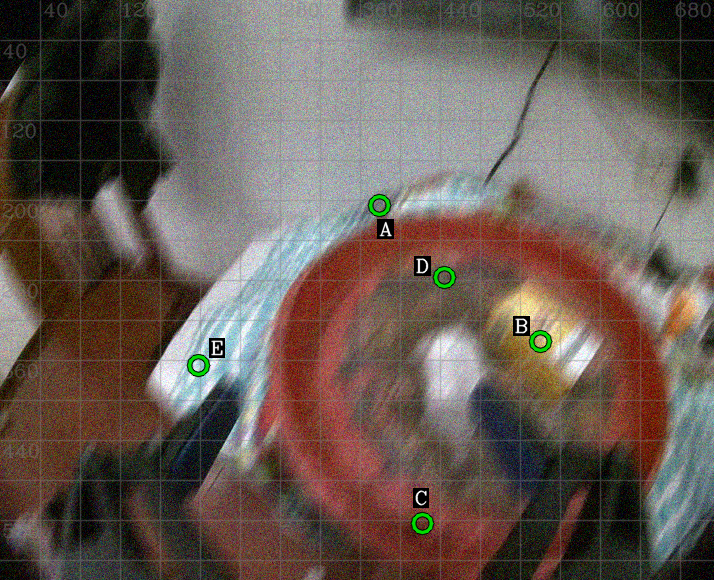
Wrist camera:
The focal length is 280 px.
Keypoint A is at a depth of 49.7 cm.
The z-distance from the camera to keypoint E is 33.0 cm.
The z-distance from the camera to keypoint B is 15.3 cm.
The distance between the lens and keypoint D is 25.5 cm.
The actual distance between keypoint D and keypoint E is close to 33.3 cm.
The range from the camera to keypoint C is 10.7 cm.
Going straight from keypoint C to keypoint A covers 49.3 cm.
